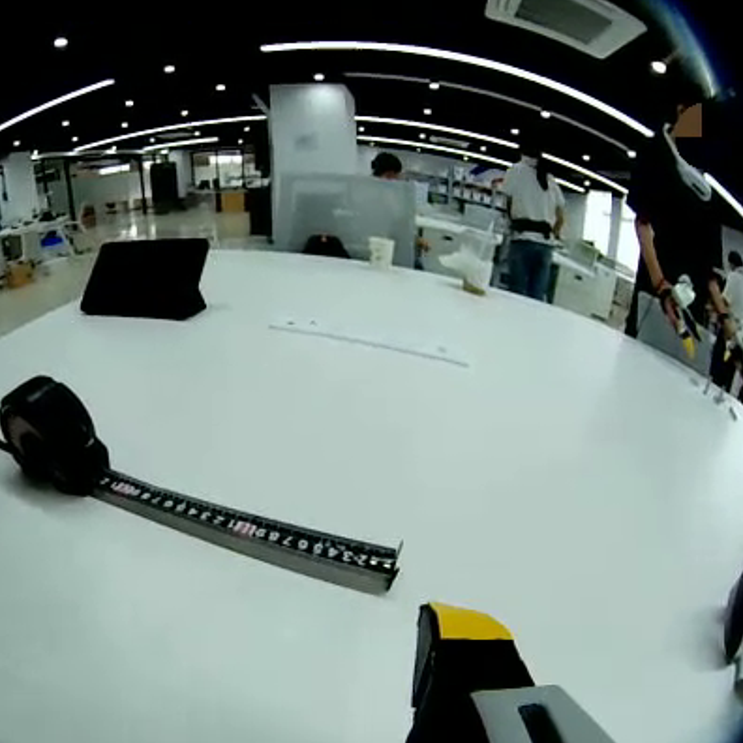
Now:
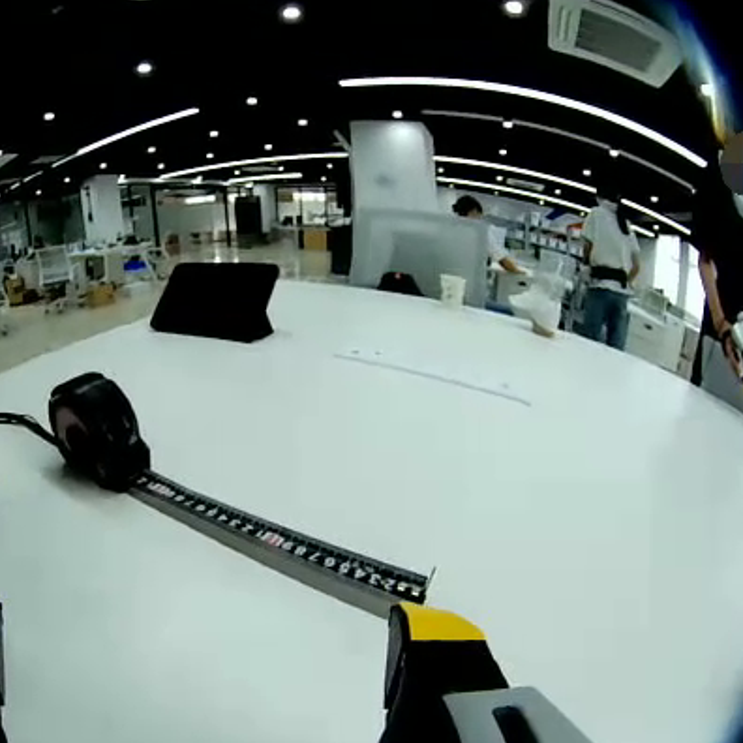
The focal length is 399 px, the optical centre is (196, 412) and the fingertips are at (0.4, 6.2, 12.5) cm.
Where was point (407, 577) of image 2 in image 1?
[378, 551]
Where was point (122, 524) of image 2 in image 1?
[89, 526]
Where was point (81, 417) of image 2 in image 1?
[35, 425]
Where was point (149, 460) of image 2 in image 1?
[107, 459]
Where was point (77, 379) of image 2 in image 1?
[26, 386]
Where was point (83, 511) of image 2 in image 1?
[46, 517]
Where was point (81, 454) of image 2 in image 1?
[36, 460]
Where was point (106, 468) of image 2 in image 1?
[63, 471]
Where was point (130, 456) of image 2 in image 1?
[88, 458]
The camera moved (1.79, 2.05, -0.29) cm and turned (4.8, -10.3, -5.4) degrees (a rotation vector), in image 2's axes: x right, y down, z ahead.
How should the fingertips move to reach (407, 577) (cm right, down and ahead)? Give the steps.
Same point in image 1: (378, 551)
Lens distortion: too large to triangulate
Estimated depth: about 19.1 cm
Right of the camera: about 12.1 cm
Down from the camera: about 9.4 cm
Offset = (right, down, depth) - fingertips = (12.1, 9.4, 19.1) - (0.4, 6.2, 12.5) = (11.7, 3.2, 6.6) cm
Would the fingertips close on that exact spot? no
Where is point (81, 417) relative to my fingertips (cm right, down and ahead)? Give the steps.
Same point in image 1: (35, 425)
Lens distortion: too large to triangulate
Estimated depth: about 30.1 cm
Right of the camera: about -8.9 cm
Down from the camera: about 0.4 cm
Offset = (right, down, depth) - fingertips = (-8.9, 0.4, 30.1) - (0.4, 6.2, 12.5) = (-9.3, -5.8, 17.6) cm
Would the fingertips close on that exact spot? no
